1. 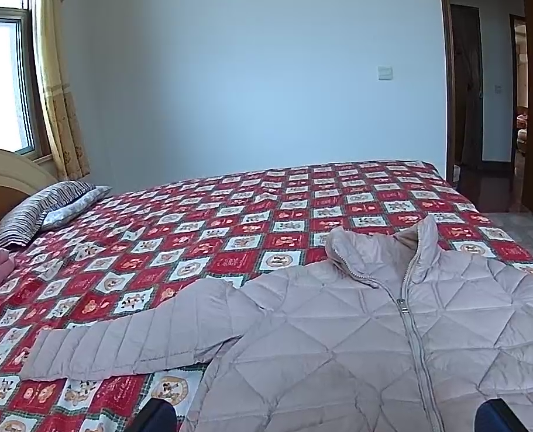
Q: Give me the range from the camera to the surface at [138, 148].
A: 2467 mm
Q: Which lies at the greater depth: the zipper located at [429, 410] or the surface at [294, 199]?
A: the surface at [294, 199]
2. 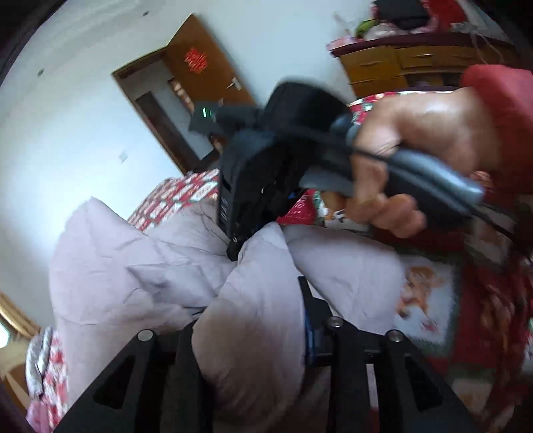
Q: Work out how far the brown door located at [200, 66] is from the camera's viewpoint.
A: 1686 mm
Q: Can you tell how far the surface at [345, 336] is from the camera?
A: 69 mm
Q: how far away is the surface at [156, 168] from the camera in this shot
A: 2014 mm
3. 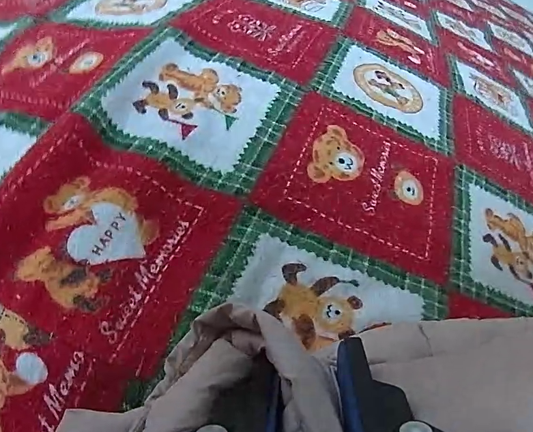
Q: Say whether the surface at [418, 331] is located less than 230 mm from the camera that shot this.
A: yes
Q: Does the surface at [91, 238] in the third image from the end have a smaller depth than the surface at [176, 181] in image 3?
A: no
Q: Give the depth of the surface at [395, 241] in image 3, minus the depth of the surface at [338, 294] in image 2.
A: 62 mm
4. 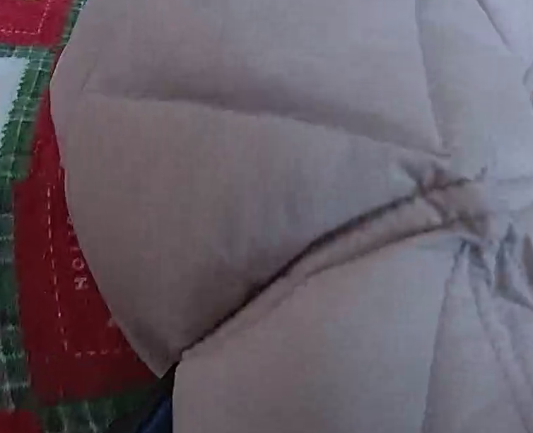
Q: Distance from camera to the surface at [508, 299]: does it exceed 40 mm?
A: yes
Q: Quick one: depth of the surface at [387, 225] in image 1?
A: 804 mm
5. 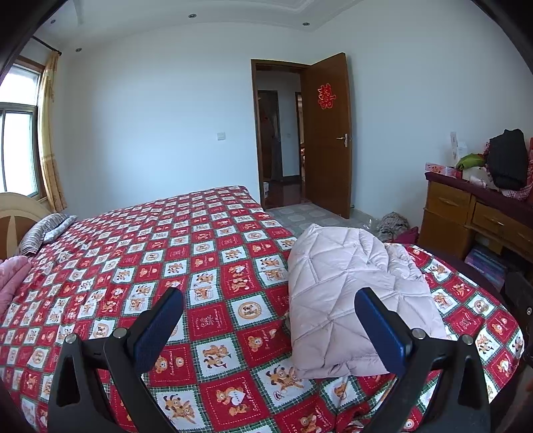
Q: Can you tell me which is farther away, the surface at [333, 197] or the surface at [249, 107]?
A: the surface at [333, 197]
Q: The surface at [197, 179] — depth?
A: 2291 mm
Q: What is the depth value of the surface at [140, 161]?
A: 1933 mm
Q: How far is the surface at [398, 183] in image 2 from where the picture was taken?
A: 96 mm
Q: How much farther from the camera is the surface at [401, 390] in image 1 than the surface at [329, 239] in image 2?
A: 163 mm
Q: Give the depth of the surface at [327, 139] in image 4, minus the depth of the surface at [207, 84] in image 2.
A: -1794 mm
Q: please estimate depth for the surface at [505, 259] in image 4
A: 83 mm
